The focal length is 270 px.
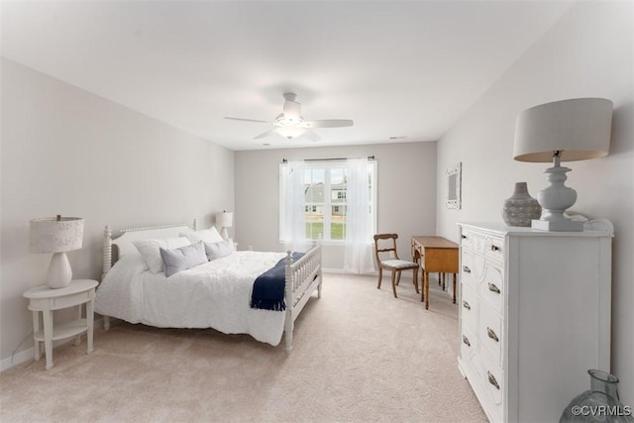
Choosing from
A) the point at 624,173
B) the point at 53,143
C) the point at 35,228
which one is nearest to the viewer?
the point at 624,173

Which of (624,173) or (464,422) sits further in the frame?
(464,422)

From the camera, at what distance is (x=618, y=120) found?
1325mm

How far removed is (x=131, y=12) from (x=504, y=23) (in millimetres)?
2306

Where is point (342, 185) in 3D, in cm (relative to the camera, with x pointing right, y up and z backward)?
(50, 51, -536)

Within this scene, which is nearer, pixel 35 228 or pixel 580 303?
pixel 580 303

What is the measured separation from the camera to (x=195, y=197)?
14.9 feet

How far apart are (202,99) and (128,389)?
271 centimetres

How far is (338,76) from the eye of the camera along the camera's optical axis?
2.42 metres

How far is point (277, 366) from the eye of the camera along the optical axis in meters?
2.27

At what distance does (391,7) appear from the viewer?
1584 millimetres

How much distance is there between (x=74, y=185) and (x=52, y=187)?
204mm

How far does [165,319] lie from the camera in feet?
8.81

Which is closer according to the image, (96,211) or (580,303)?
(580,303)

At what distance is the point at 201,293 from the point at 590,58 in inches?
129

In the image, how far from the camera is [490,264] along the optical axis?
5.23ft

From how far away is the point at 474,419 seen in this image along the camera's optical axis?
5.59ft

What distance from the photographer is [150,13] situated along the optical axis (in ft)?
5.40

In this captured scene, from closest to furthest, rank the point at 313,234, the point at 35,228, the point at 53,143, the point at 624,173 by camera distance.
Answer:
the point at 624,173, the point at 35,228, the point at 53,143, the point at 313,234

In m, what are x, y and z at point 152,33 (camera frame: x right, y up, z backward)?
(-1.11, 1.20, -1.83)

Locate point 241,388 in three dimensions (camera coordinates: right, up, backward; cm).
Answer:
(-56, -130, -199)

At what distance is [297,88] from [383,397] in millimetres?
2698

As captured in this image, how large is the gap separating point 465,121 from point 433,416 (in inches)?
125
